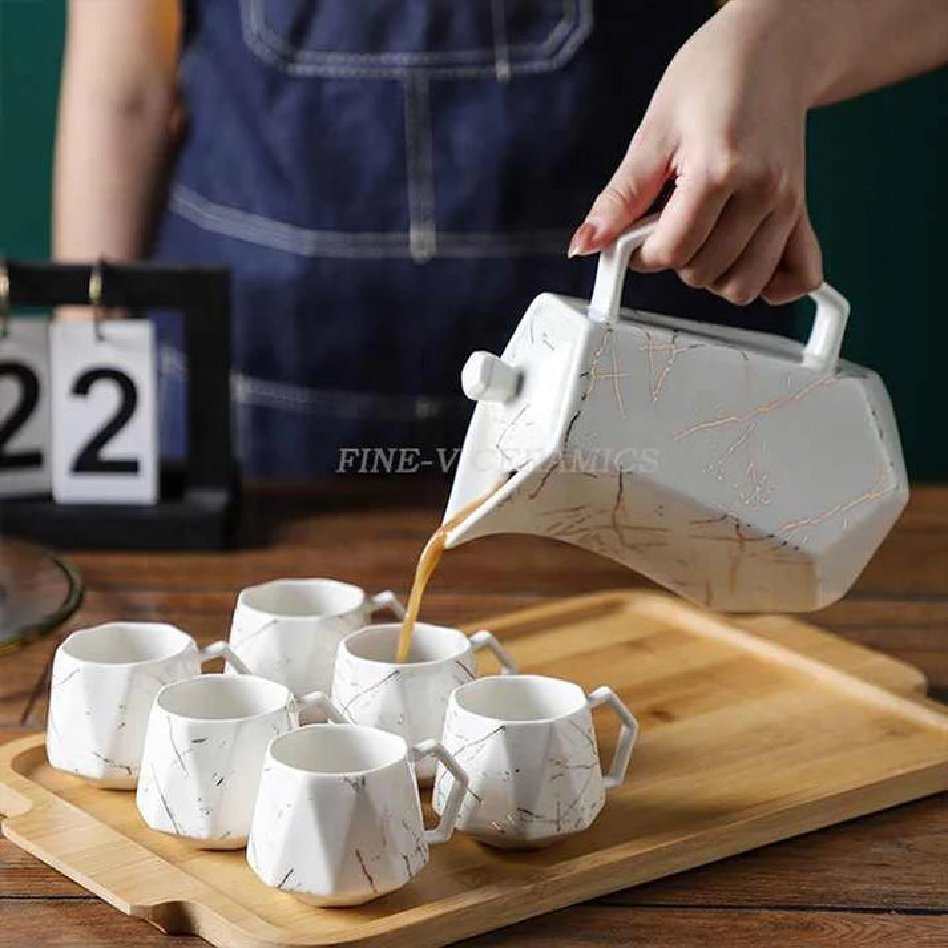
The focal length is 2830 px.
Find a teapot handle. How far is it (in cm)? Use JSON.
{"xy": [637, 236], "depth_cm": 128.6}
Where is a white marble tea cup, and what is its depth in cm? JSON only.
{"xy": [346, 813], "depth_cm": 114.3}
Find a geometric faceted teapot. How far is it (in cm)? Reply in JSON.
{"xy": [685, 446], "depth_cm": 127.1}
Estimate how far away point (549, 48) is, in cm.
180.4
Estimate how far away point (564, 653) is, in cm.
148.2
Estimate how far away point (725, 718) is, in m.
1.386
